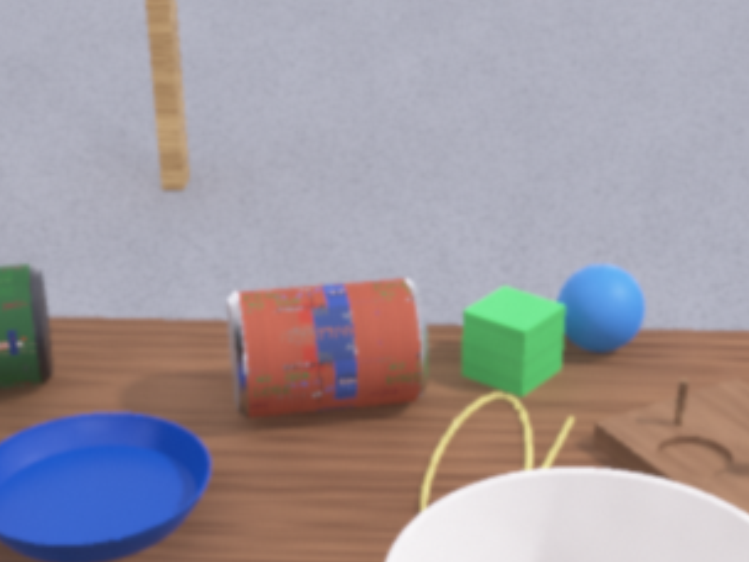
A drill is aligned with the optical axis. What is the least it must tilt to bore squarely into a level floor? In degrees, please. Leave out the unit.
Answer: 65
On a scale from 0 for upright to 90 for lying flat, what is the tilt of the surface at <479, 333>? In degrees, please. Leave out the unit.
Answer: 0
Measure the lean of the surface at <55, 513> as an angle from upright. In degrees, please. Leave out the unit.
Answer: 90
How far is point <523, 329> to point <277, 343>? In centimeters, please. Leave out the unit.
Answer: 15
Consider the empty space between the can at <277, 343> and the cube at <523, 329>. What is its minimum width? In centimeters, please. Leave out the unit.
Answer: 3
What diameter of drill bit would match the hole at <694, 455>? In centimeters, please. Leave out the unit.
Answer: 4
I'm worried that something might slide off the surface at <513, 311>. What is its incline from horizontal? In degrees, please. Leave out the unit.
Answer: 1
